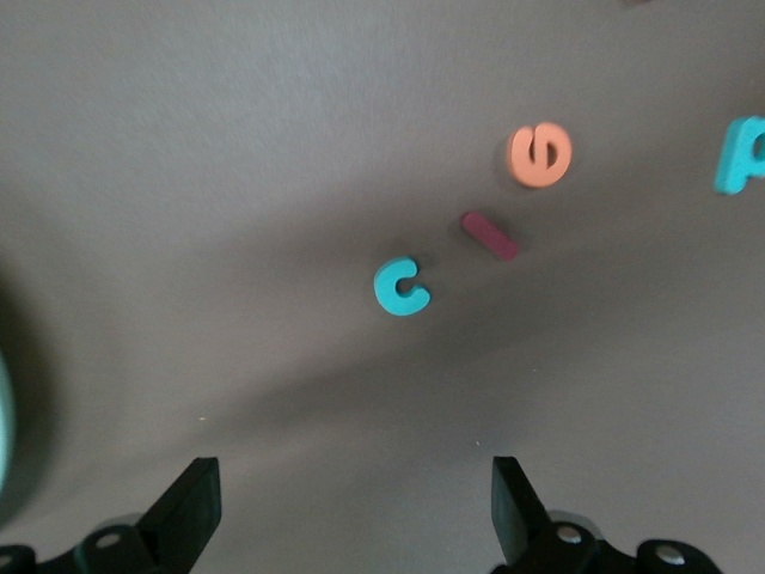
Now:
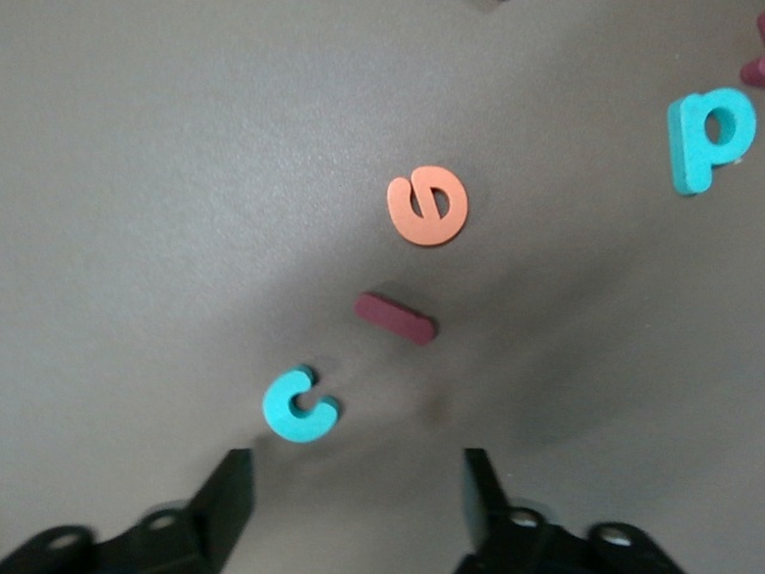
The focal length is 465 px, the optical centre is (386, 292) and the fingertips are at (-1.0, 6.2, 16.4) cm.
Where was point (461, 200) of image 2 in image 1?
[566, 157]
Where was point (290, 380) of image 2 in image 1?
[402, 266]
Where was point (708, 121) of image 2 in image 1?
[756, 140]
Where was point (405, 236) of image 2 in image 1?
[517, 174]
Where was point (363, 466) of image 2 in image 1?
[438, 342]
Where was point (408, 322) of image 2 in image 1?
[498, 241]
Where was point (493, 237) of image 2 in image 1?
[577, 191]
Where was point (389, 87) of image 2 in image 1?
[532, 51]
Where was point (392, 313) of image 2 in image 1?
[488, 232]
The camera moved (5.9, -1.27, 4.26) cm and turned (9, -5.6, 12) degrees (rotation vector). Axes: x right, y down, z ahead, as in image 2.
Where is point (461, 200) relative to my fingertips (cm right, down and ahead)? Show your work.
In image 1: (566, 157)
Lens distortion: small
Without the rotation = (566, 157) rotated by (-9, 5.6, -12) degrees = (587, 190)
Parallax in x = 587 - 461 = 126 px
Pixels from centre = 587 - 386 = 201 px
Depth = (focal length · move right - pixels from centre · move ahead) / parallax = (465 · 5.9 - 201 · 4.26) / 126 = (2743.5 - 856.26) / 126 = 1887.24 / 126 = 15.0 cm
Right of the camera = (x - centre x) · depth / focal length = (461 - 386) · 15.0 / 465 = 2.4 cm
Down from the camera = (y - centre y) · depth / focal length = (200 - 292) · 15.0 / 465 = -3.0 cm
From the fingertips = (right, down, depth) - fingertips = (2.4, -3.0, 15.0) - (-1.0, 6.2, 16.4) = (3.4, -9.2, -1.4) cm
Between the fingers? no
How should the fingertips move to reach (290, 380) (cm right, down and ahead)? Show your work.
In image 1: (402, 266)
Lens distortion: small
Without the rotation = (402, 266) rotated by (-9, 5.6, -12) degrees = (450, 331)
Parallax in x = 450 - 290 = 160 px
Pixels from centre = 450 - 386 = 64 px
Depth = (focal length · move right - pixels from centre · move ahead) / parallax = (465 · 5.9 - 64 · 4.26) / 160 = (2743.5 - 272.64) / 160 = 2470.86 / 160 = 15.4 cm
Right of the camera = (x - centre x) · depth / focal length = (290 - 386) · 15.4 / 465 = -3.2 cm
Down from the camera = (y - centre y) · depth / focal length = (380 - 292) · 15.4 / 465 = 2.9 cm
From the fingertips = (right, down, depth) - fingertips = (-3.2, 2.9, 15.4) - (-1.0, 6.2, 16.4) = (-2.2, -3.3, -1.0) cm
Between the fingers? no
